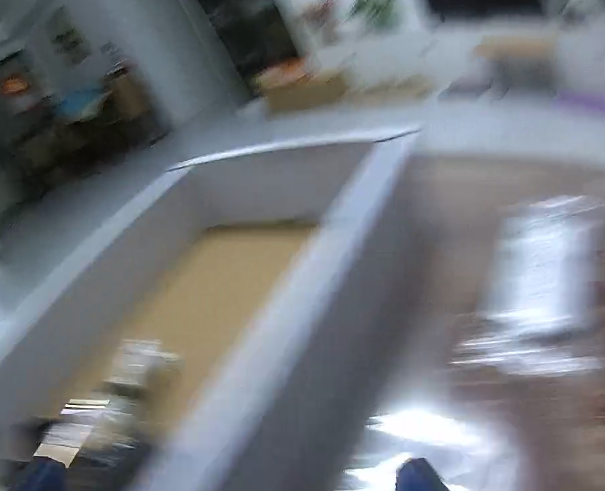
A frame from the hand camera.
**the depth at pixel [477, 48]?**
2.31 metres

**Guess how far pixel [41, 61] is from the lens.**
3.77 metres

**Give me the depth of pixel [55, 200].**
3.84 metres

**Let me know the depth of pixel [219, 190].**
0.54 metres

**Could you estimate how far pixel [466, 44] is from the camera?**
2.48 metres

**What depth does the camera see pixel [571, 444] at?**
0.19 metres

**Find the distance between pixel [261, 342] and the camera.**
0.20 metres

